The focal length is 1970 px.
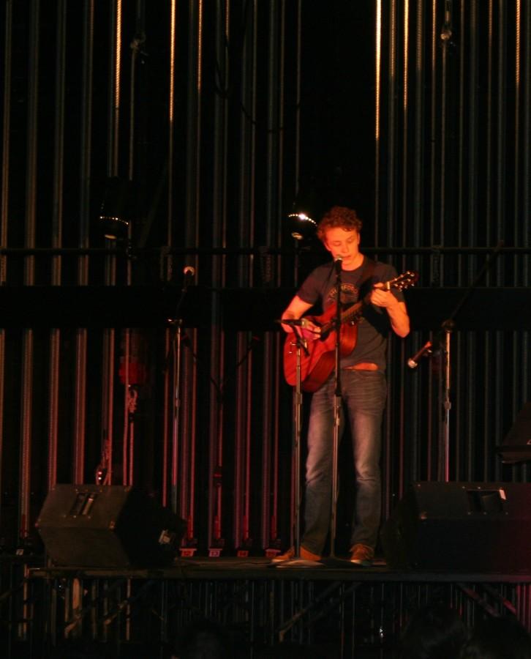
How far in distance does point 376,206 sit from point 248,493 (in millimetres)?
2116

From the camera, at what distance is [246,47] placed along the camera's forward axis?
544 inches

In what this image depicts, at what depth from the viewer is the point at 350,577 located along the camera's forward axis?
9.71m

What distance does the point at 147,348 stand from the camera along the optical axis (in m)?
13.3

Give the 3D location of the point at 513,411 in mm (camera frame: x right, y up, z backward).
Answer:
(1639, -545, -13033)

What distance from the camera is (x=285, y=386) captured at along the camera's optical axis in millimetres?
13157

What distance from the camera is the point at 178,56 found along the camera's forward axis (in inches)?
545

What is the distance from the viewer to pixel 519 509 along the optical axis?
961cm

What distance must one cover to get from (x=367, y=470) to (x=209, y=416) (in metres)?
2.93

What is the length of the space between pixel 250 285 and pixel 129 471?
1.50 meters

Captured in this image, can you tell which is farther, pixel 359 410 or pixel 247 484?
pixel 247 484

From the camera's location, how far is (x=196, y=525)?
510 inches

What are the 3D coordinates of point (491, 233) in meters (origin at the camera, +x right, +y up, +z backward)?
(1.54, 0.65, -13.40)

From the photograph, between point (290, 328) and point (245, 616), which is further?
point (245, 616)

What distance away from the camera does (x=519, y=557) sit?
9.65 m

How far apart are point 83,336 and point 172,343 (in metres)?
0.93

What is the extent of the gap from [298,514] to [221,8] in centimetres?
500

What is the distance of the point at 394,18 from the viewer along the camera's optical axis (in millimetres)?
13611

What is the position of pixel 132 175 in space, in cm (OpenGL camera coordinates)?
(-92, 107, -1369)

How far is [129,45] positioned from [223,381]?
2.59 meters

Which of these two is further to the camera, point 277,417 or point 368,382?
point 277,417
